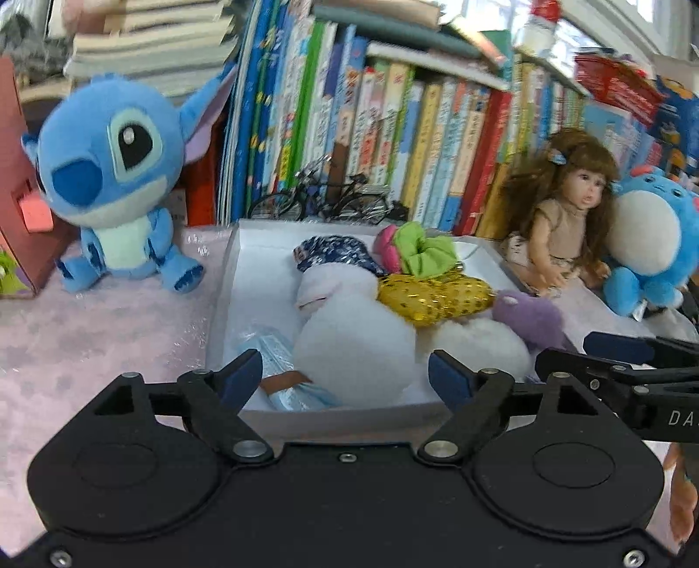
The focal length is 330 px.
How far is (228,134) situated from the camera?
1.062ft

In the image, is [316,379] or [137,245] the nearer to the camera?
[316,379]

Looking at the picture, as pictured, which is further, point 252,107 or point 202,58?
point 252,107

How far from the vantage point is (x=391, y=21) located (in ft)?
0.978

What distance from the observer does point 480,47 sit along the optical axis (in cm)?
32.5

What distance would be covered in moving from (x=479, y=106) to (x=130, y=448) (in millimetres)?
489

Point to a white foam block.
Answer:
(354, 345)

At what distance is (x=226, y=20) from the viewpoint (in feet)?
0.763

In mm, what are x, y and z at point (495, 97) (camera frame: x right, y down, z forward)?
(202, -244, 366)

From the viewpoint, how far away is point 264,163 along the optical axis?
1.162ft

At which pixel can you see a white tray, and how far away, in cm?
[227,280], 26.3 cm

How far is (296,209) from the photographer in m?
0.380

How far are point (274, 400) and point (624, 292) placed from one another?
0.489 metres

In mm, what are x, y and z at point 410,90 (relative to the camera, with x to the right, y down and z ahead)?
(83, -241, 372)

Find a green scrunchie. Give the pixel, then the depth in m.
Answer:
(421, 254), 0.317 m

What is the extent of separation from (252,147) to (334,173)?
11.1 centimetres

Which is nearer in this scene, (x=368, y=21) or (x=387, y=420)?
(x=387, y=420)

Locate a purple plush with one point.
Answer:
[531,317]

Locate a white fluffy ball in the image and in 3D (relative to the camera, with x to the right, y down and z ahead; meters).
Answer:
[476,345], at (0.096, 0.052, 0.225)

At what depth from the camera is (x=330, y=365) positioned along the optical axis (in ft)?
0.637

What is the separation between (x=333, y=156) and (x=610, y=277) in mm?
447

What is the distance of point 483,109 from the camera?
1.270 feet

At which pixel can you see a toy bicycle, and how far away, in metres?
(323, 201), 0.406 metres
